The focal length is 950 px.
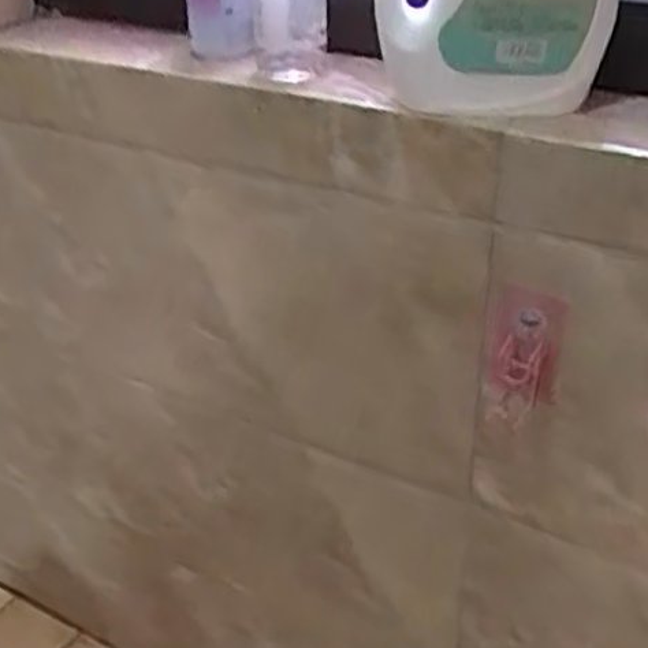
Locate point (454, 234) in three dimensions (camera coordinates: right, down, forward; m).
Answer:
(0.106, -0.073, 0.781)

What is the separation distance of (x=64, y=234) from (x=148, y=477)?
350 mm

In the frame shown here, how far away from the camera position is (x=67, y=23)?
3.171ft

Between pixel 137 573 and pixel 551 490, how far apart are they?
2.278ft

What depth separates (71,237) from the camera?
40.13 inches

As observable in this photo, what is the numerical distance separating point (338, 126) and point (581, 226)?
0.689 ft

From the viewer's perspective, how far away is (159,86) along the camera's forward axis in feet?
2.880

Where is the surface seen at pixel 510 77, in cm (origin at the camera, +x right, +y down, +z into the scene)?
(14.1, -18.6, 73.0)

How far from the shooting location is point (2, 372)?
124.4 centimetres

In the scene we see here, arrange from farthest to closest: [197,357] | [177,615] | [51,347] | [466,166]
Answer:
[177,615]
[51,347]
[197,357]
[466,166]

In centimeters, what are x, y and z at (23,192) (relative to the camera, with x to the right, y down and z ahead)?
(-33.1, -14.6, 103.2)

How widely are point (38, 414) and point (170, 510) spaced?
0.729 ft

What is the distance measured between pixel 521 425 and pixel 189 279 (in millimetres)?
360

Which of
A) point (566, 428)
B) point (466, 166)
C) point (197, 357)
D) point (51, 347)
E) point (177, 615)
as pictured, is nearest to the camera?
point (466, 166)

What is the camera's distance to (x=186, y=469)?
3.777ft

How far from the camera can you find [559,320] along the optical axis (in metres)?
0.768

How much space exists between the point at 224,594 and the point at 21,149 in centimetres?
62.8

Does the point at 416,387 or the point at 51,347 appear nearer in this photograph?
the point at 416,387

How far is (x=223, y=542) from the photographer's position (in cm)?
119.0

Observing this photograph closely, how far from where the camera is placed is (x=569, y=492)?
855 millimetres

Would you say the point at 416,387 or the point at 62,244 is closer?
the point at 416,387

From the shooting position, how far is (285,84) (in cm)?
81.8

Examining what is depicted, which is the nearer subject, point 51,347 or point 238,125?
point 238,125
